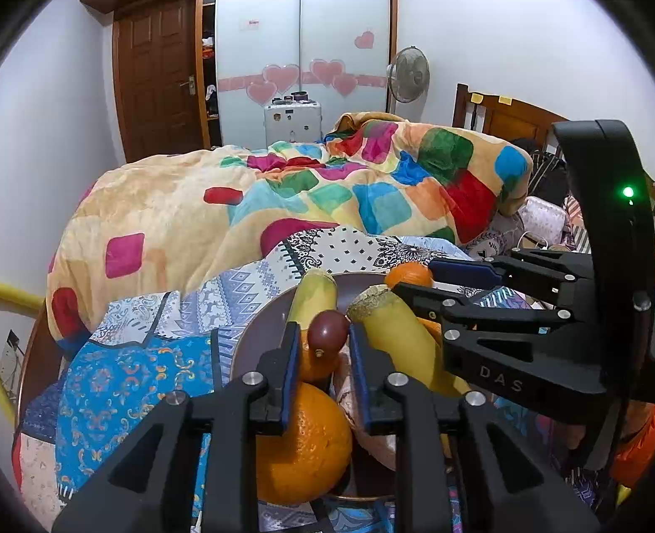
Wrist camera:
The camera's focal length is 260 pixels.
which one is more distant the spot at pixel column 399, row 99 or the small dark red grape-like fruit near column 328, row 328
the spot at pixel column 399, row 99
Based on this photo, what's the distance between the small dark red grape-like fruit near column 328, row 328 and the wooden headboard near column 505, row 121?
59.5 in
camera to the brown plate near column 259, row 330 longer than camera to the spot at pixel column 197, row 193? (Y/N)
N
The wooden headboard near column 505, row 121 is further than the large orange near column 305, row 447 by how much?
34.7 in
